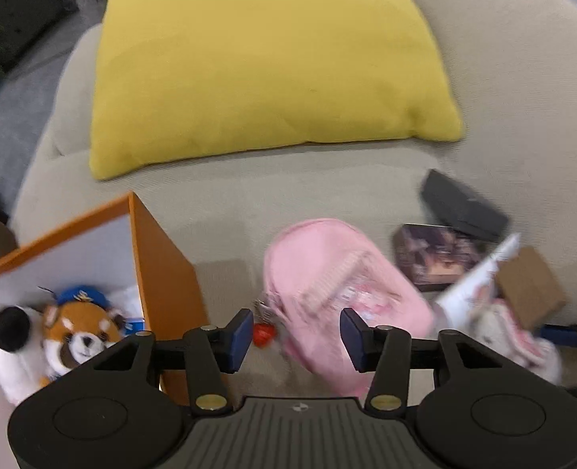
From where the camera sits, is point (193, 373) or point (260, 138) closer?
point (193, 373)

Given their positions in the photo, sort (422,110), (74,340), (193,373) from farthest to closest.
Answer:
(422,110), (74,340), (193,373)

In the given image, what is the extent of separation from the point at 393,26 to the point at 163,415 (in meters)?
0.357

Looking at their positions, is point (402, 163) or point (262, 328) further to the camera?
point (402, 163)

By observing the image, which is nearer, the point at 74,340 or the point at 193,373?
the point at 193,373

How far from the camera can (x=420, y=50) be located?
0.849ft

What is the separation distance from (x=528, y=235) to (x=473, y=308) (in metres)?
0.115

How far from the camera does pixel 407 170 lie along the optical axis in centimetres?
30.3

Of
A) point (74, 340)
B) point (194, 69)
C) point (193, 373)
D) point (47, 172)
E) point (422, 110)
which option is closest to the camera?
point (193, 373)

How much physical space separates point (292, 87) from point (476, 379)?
0.869 ft

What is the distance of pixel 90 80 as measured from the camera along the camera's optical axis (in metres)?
0.337

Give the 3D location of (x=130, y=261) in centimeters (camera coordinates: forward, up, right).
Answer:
(18.7, -1.7, -11.0)

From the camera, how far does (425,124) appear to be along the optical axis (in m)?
0.293

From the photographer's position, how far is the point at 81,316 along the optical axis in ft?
0.568

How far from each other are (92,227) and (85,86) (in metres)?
0.350

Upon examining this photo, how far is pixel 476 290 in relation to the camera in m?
0.196

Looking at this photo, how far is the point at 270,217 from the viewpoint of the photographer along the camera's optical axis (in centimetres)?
26.6

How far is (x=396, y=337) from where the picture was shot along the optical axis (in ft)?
0.301

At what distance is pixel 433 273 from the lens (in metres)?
0.220

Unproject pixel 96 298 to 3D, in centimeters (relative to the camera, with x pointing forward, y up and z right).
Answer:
(19.3, -4.7, -14.9)

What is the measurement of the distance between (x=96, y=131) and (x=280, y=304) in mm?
266

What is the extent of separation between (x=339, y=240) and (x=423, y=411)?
14.4 cm

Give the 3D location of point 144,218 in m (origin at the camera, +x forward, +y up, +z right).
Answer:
(0.151, 0.009, -0.079)
